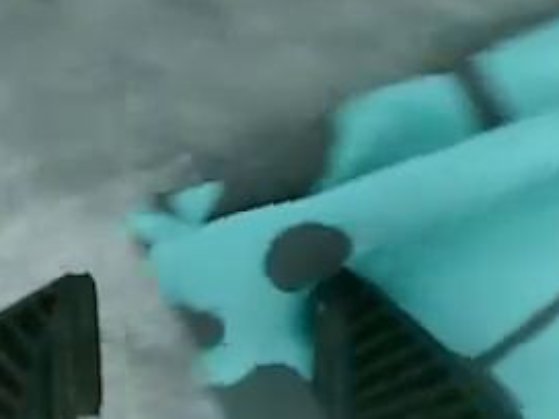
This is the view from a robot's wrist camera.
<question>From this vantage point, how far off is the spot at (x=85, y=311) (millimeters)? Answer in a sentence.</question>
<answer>Looking through the camera, the spot at (x=85, y=311) is about 121 mm away.</answer>
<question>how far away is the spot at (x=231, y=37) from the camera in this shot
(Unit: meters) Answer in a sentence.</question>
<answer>The camera sees the spot at (x=231, y=37) at a depth of 0.132 m.</answer>
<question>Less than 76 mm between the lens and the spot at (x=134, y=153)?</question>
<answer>No.</answer>
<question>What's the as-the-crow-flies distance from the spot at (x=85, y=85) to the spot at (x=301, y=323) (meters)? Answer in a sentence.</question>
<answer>Between the spot at (x=85, y=85) and the spot at (x=301, y=323), the distance is 0.046 m.</answer>
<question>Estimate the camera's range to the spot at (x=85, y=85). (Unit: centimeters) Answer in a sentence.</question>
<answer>Looking through the camera, the spot at (x=85, y=85) is about 13.3 cm away.</answer>
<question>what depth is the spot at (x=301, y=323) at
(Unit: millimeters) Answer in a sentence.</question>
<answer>From the viewpoint of this photo, the spot at (x=301, y=323) is 121 mm away.</answer>
